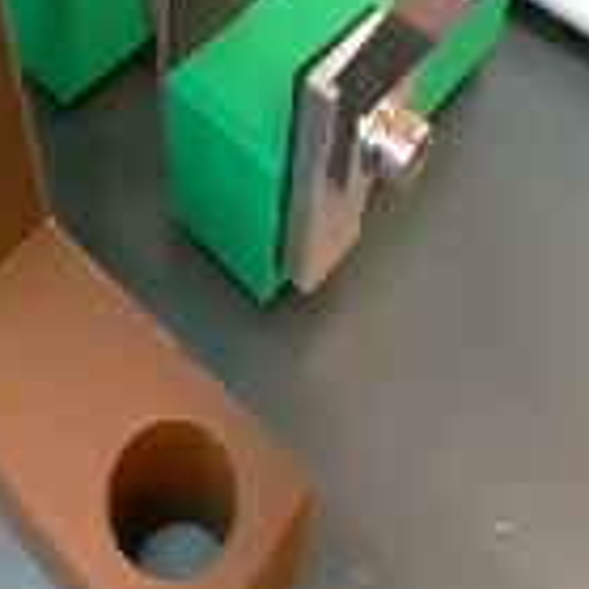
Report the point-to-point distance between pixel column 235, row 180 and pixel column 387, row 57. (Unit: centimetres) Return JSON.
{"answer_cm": 4.0}
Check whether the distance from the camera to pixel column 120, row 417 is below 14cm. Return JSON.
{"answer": true}
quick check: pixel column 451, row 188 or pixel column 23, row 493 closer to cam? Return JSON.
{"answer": "pixel column 23, row 493"}
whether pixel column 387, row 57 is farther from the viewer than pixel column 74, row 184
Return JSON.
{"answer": false}
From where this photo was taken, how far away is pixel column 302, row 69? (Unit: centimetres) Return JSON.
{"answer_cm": 12.7}
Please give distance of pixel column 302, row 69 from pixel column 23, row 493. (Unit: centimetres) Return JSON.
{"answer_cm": 7.5}
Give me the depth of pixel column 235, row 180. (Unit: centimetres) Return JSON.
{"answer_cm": 14.6}
